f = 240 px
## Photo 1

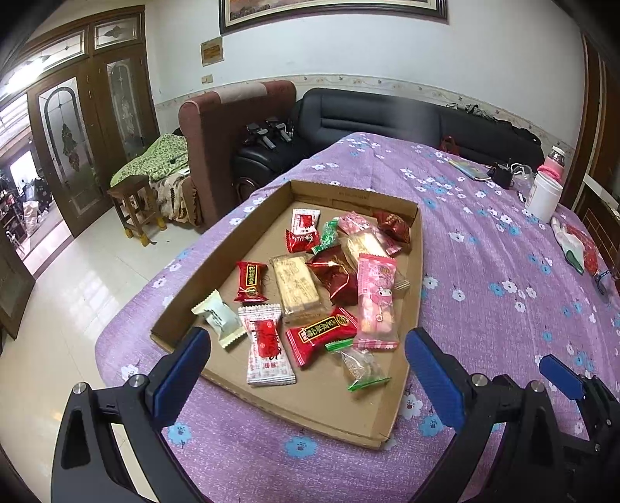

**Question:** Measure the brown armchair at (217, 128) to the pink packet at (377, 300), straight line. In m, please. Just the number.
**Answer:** 1.305

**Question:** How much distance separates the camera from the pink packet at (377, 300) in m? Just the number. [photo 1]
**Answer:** 0.203

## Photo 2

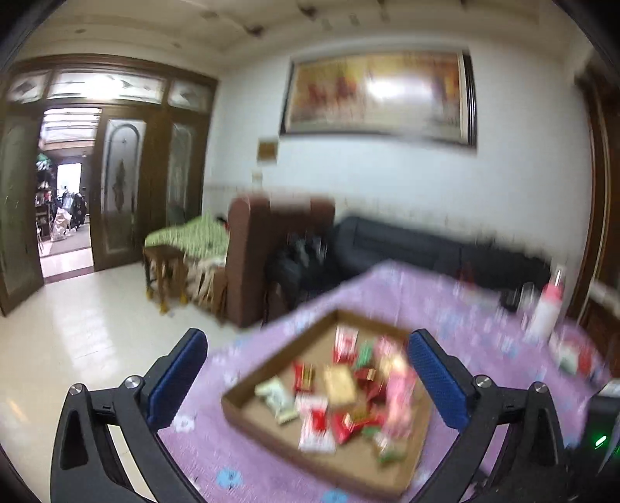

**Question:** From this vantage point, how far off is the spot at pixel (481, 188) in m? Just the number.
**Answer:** 1.417

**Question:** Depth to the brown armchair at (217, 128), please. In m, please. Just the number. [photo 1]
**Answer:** 1.102

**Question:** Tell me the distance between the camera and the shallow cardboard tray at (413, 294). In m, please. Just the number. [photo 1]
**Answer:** 0.216

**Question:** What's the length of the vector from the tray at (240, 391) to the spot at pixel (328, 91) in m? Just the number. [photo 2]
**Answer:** 2.518

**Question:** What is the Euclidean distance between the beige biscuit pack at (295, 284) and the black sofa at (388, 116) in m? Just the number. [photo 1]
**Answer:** 1.501

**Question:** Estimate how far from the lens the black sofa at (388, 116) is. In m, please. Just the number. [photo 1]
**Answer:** 1.275

